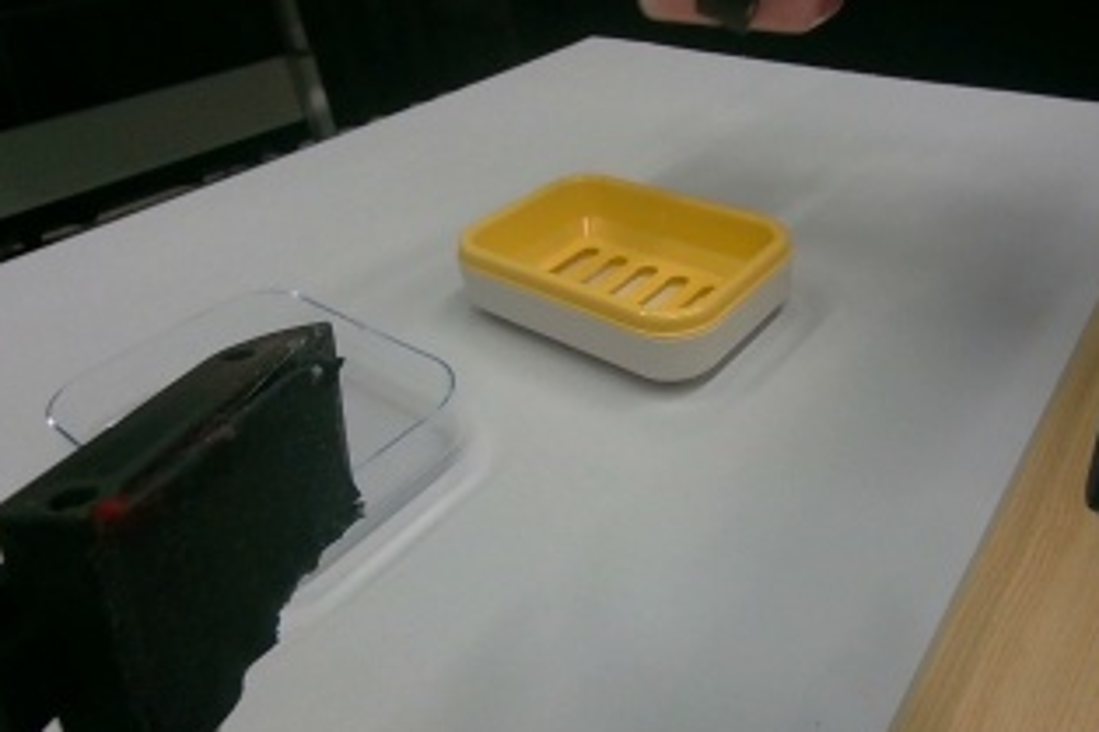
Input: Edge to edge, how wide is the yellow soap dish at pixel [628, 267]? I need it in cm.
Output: 13.8 centimetres
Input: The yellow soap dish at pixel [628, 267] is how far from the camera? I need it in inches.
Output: 14.0 inches
